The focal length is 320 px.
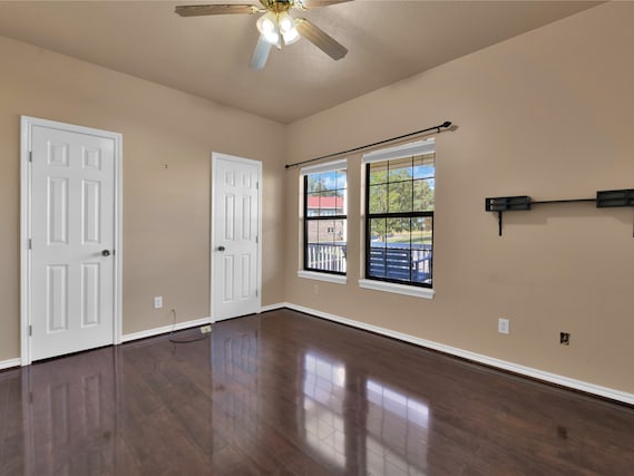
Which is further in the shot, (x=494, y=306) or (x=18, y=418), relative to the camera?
(x=494, y=306)

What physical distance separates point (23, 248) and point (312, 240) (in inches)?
126

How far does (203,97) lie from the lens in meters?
3.91

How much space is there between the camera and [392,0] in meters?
2.28

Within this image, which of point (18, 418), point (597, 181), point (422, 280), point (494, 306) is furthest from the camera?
point (422, 280)

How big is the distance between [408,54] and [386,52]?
0.21 meters

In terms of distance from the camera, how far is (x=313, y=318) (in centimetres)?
439

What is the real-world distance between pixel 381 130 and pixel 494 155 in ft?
4.12

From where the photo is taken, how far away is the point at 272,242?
478cm

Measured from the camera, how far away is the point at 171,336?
11.8ft

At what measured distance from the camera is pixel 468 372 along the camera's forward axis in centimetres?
278

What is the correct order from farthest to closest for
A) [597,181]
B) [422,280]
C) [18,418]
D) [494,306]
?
[422,280] > [494,306] > [597,181] > [18,418]

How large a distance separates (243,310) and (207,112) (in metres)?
2.63

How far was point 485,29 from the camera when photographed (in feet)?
8.62

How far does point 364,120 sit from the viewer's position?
12.7 feet

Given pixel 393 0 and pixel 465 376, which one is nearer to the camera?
pixel 393 0

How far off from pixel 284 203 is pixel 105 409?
339 centimetres

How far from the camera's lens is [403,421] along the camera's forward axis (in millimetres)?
2055

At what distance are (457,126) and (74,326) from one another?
4156 mm

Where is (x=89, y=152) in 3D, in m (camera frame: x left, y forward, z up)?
(2.24, 3.11, 0.84)

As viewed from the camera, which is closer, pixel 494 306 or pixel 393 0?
pixel 393 0

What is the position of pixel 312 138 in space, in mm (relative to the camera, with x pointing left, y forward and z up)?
(67, 4538, 1405)

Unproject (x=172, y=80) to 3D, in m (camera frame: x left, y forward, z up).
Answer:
(1.58, 3.47, 1.71)
